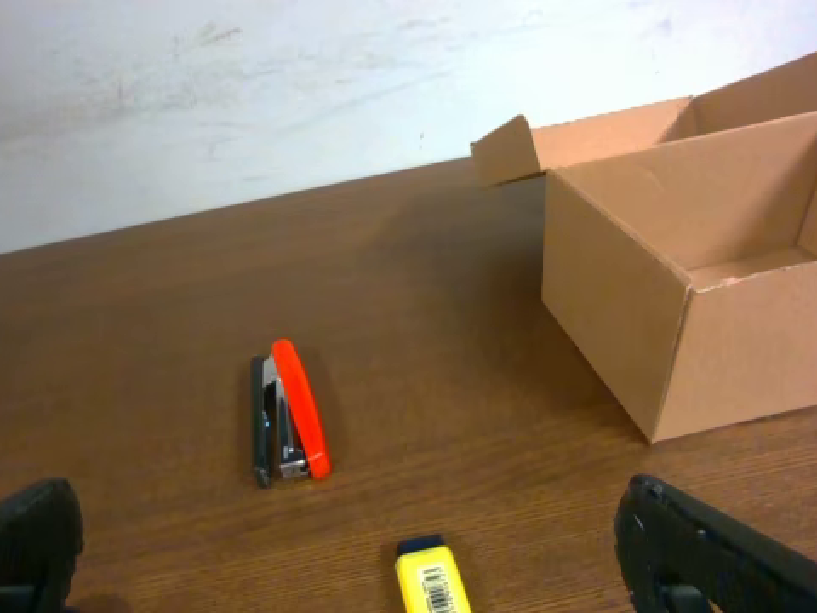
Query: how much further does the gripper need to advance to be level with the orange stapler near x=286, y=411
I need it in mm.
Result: 190 mm
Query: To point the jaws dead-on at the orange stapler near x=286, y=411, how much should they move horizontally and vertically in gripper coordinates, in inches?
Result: left 1.5 in, down 4.8 in
